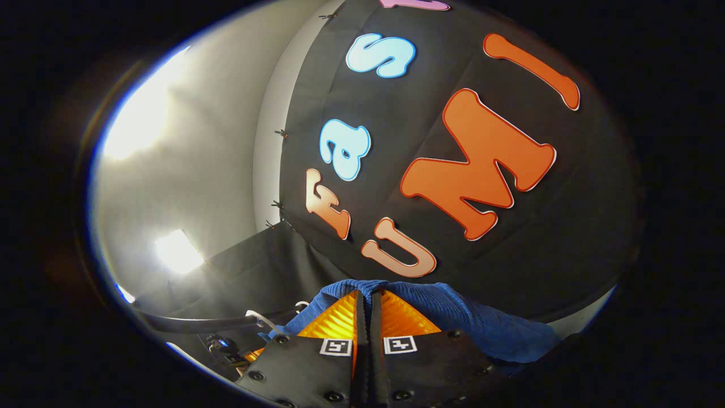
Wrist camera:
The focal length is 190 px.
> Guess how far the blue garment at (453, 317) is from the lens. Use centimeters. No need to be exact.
11 cm
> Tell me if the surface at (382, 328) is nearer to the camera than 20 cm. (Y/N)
Y
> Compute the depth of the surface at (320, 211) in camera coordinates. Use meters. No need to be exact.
0.82 m
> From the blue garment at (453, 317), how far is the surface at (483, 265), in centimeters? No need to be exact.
50 cm
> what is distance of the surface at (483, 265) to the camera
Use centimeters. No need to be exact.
48 cm
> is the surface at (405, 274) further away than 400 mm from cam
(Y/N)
Y
